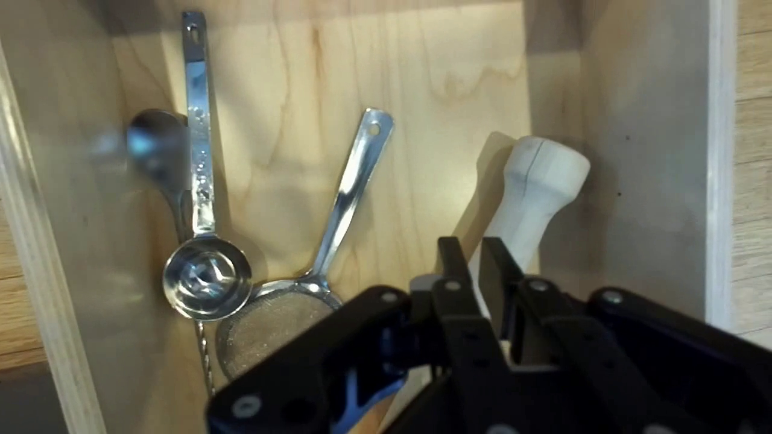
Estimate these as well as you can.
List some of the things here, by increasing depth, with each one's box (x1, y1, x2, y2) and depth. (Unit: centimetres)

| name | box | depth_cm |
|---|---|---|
| wooden drawer box | [0, 0, 735, 434] | 20.6 |
| metal measuring spoon | [127, 109, 215, 396] | 21.2 |
| white wooden pestle | [379, 136, 590, 432] | 22.1 |
| metal measuring spoon | [163, 12, 252, 321] | 22.2 |
| metal measuring spoon | [215, 108, 393, 379] | 24.8 |
| metal mesh strainer | [217, 288, 333, 379] | 24.8 |

